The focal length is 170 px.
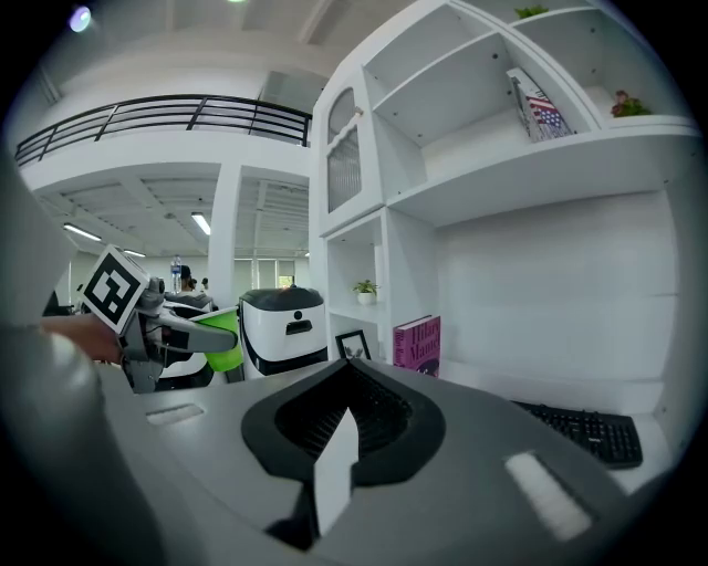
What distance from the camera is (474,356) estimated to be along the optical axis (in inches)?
16.35

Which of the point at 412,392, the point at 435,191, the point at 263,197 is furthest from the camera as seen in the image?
the point at 263,197

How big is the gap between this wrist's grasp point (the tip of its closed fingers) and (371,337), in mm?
568

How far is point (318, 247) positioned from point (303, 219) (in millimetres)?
2099

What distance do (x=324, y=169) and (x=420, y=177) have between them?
13.03 inches

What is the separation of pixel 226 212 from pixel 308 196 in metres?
1.420

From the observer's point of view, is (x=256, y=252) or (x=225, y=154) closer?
(x=225, y=154)

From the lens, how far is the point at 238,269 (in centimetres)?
440.1

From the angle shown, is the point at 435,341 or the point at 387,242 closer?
the point at 387,242

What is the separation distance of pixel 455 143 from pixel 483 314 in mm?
526

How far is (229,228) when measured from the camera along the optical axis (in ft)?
4.183

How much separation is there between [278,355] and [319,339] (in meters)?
0.262

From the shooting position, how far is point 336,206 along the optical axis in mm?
475

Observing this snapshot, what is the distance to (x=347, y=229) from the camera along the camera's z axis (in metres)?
0.450

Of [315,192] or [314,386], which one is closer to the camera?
[314,386]

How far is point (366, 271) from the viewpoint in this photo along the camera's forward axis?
64.0 centimetres

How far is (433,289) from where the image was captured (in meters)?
0.438

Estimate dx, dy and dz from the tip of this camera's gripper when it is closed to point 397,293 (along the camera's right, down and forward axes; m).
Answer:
(0.099, -0.026, 0.241)

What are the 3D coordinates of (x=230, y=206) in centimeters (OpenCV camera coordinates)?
(-115.0, -69.4, 127.6)

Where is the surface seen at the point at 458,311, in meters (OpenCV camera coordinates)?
(0.319, 0.094, 0.461)

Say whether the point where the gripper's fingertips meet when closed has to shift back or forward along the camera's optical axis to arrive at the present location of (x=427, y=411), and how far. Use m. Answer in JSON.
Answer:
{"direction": "back", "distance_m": 0.054}

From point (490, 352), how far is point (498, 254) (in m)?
0.272

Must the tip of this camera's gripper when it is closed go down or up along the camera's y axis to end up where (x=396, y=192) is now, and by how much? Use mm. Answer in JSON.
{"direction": "up", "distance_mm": 258}

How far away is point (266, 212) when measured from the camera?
8.895ft

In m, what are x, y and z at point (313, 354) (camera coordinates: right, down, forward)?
(-0.247, 0.450, 0.957)

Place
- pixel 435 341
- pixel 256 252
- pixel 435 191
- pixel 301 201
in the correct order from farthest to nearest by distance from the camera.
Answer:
pixel 256 252 → pixel 301 201 → pixel 435 341 → pixel 435 191

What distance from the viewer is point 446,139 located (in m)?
0.405
